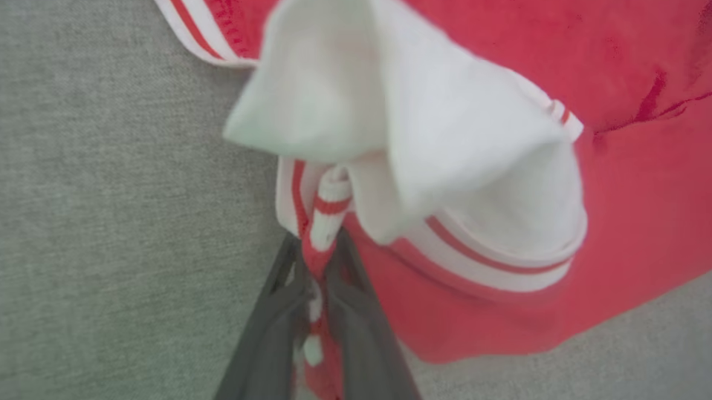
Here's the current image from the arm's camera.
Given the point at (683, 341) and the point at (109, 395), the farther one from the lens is the point at (683, 341).
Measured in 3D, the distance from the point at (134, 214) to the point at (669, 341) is 0.251m.
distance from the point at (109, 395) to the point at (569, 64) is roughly 0.229m
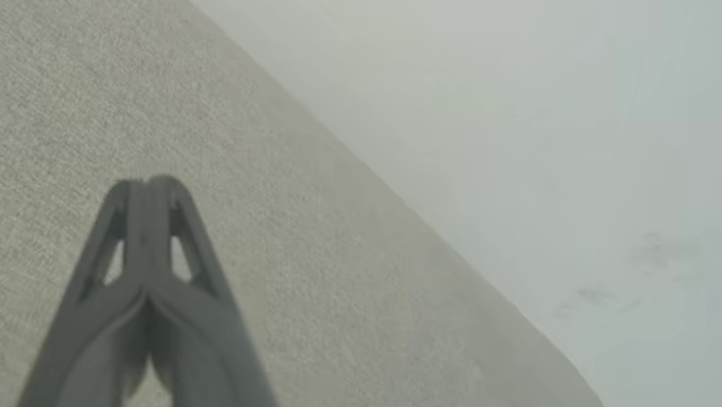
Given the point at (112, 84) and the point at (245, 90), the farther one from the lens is the point at (245, 90).
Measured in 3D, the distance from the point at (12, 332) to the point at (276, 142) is 0.235m.
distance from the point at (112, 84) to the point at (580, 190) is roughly 0.662m
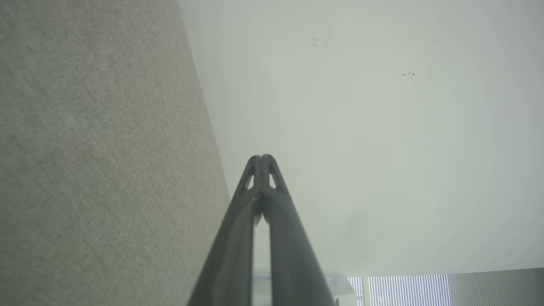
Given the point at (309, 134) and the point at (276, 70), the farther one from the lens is the point at (309, 134).
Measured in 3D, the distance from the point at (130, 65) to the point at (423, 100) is 0.711m.
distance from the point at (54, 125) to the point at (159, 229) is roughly 0.146m
